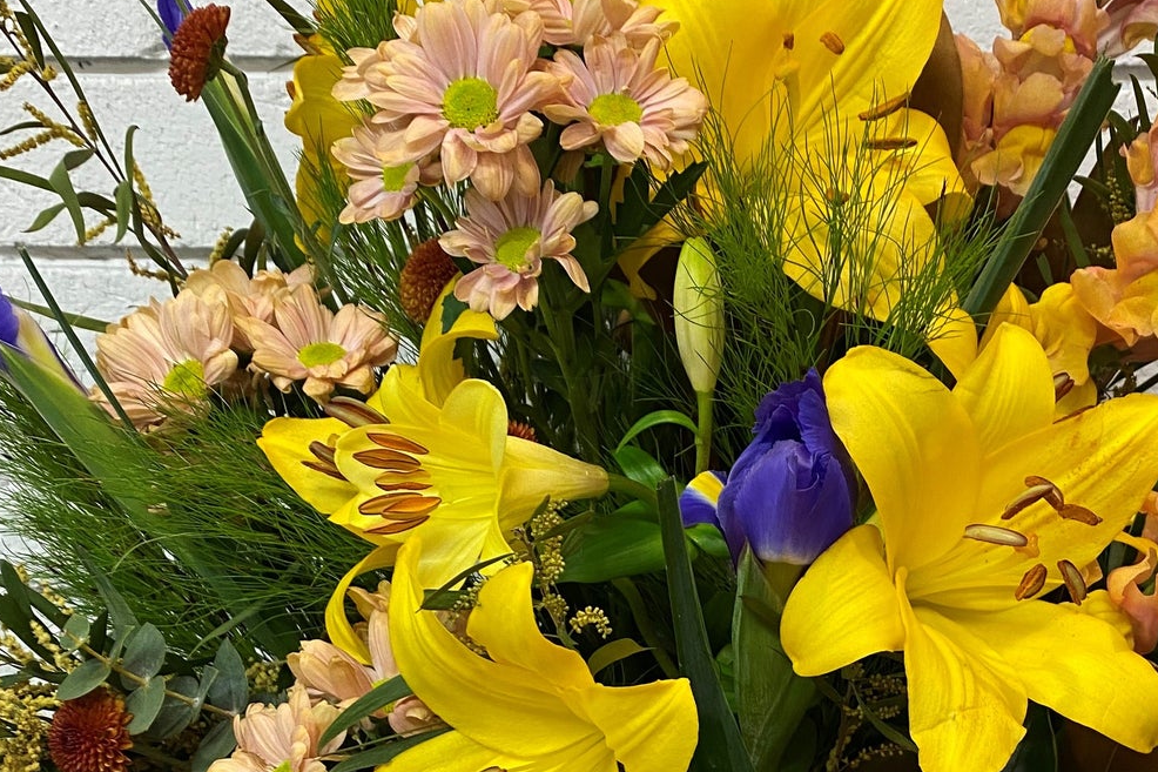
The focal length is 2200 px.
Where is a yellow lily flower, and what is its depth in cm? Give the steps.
Pixel: (987, 550)
Opposite edges: (991, 333), (1000, 767)
Apparent size = sqrt((1000 - 991)^2 + (767 - 333)^2) = 434 px
True size ≈ 12.7 cm
Depth = focal length * true size / apparent size = 2200 * 12.7 / 434 = 64.4 cm
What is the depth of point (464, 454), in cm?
67.6
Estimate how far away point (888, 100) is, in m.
0.700
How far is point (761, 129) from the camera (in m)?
0.710
